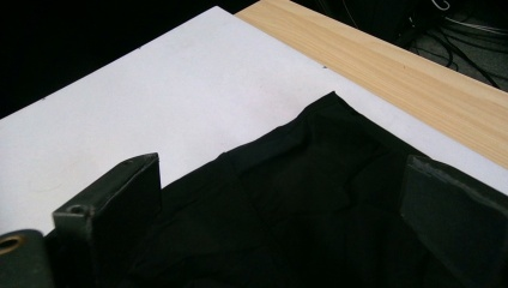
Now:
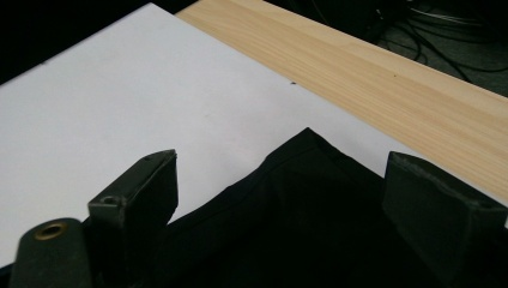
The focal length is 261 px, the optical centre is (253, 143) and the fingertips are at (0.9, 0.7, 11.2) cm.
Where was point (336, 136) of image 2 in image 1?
[354, 102]
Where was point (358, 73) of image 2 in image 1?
[376, 63]
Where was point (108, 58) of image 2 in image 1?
[186, 45]
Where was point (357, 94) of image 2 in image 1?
[373, 78]
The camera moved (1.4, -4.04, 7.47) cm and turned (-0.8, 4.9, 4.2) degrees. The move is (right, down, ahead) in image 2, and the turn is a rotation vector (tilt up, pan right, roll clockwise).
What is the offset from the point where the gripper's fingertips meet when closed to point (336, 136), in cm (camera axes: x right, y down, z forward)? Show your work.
In image 1: (354, 102)
Lens distortion: small
Without the rotation = (354, 102) rotated by (0.8, -4.9, -4.2) degrees = (326, 93)
Parallax in y = 93 - 136 = -43 px
Pixels from centre = 93 - 143 = -50 px
Depth = (focal length * move down - pixels from centre * move ahead) / parallax = (261 * (-4.04) - (-50) * 7.47) / (-43) = (-1054.44 - (-373.5)) / (-43) = -680.94 / (-43) = 15.8 cm
Right of the camera = (x - centre x) * depth / focal length = (336 - 253) * 15.8 / 261 = 5.0 cm
Down from the camera = (y - centre y) * depth / focal length = (136 - 143) * 15.8 / 261 = -0.4 cm
From the fingertips = (right, down, depth) - fingertips = (5.0, -0.4, 15.8) - (0.9, 0.7, 11.2) = (4.1, -1.1, 4.6) cm
If I closed now, would that point be between the fingertips? no
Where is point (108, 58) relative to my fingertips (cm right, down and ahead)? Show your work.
In image 1: (186, 45)
Lens distortion: small
Without the rotation = (186, 45) rotated by (0.8, -4.9, -4.2) degrees = (154, 44)
Parallax in x = 154 - 108 = 46 px
Pixels from centre = 154 - 253 = -99 px
Depth = (focal length * move right - pixels from centre * move ahead) / parallax = (261 * 1.4 - (-99) * 7.47) / 46 = (365.4 - (-739.53)) / 46 = 1104.93 / 46 = 24.0 cm
Right of the camera: about -13.5 cm
Down from the camera: about -7.9 cm
From the fingertips = (right, down, depth) - fingertips = (-13.5, -7.9, 24.0) - (0.9, 0.7, 11.2) = (-14.4, -8.6, 12.8) cm
If I closed now, would that point be between the fingertips? no
